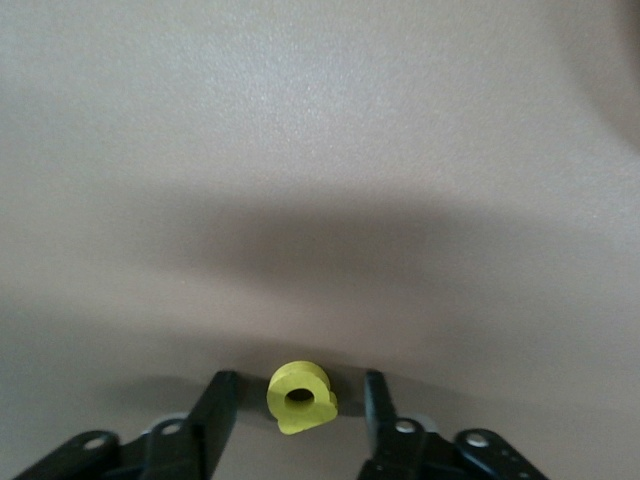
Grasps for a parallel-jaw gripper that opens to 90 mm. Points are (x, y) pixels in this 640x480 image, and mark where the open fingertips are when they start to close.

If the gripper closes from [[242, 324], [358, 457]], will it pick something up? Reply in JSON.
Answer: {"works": true}

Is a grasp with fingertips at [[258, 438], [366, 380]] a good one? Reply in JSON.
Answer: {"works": true}

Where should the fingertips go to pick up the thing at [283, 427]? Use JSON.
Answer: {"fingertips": [[246, 412], [356, 373]]}

